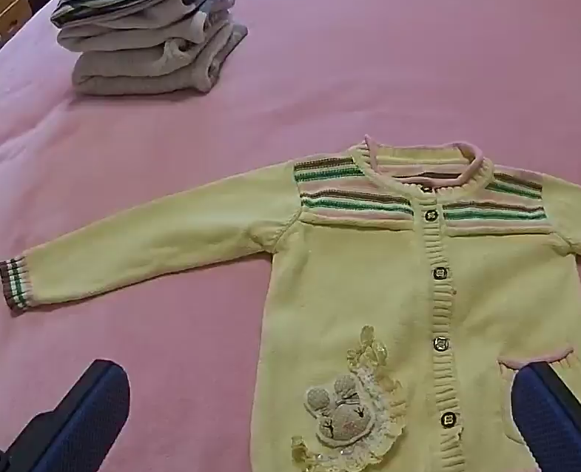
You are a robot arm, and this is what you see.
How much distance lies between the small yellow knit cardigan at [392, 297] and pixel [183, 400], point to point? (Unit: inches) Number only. 7.8
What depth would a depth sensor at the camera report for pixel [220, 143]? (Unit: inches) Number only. 21.5
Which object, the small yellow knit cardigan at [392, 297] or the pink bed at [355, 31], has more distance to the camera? pink bed
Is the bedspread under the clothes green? No, the bedspread is pink.
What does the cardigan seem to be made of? It seems to be made of knitted yarn.
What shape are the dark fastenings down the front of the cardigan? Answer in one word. Round
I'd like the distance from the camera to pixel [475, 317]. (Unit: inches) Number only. 14.9
